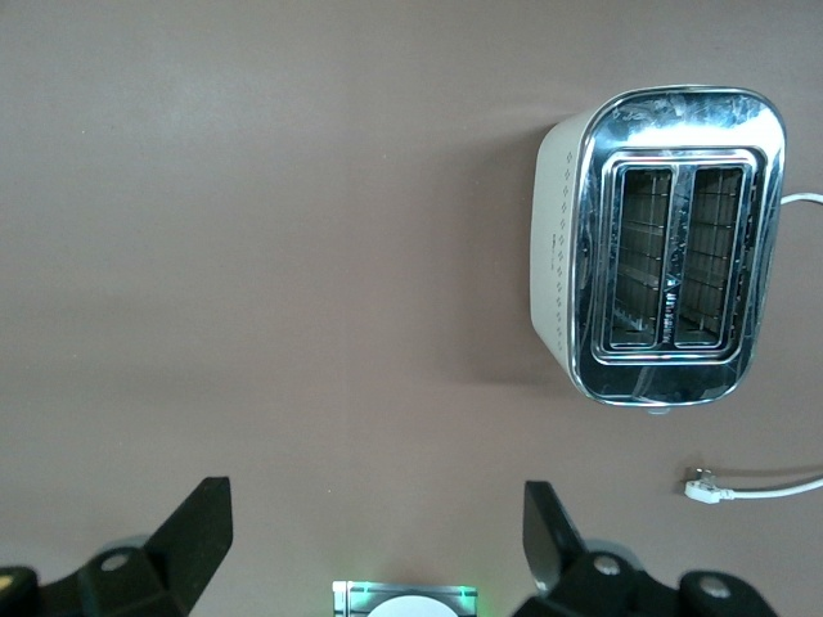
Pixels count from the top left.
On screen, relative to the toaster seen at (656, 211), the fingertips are lower.
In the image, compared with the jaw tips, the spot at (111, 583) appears lower.
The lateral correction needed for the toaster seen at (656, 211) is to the right.
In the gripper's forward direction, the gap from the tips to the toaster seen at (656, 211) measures 24.5 centimetres.
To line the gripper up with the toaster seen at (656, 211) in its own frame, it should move 20.6 centimetres to the right and 11.1 centimetres up.
